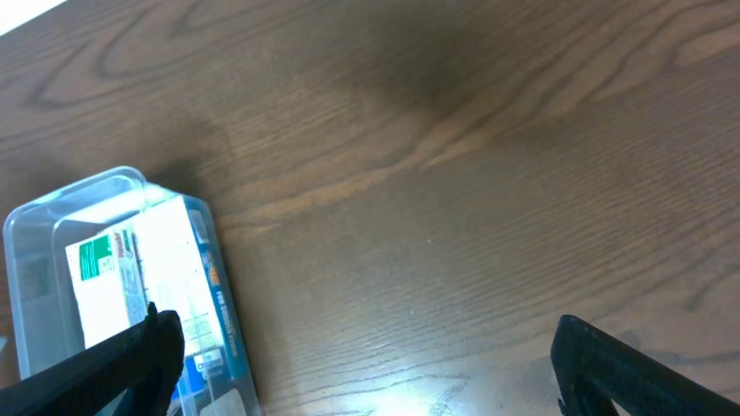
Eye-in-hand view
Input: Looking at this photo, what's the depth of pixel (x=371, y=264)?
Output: 33.4cm
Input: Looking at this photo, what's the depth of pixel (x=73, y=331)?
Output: 31.7cm
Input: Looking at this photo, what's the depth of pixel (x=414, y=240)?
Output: 32.9cm
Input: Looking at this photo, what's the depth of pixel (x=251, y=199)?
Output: 36.3cm
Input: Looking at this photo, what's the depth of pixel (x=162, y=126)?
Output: 39.2cm
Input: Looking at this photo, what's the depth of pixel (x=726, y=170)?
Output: 28.9cm
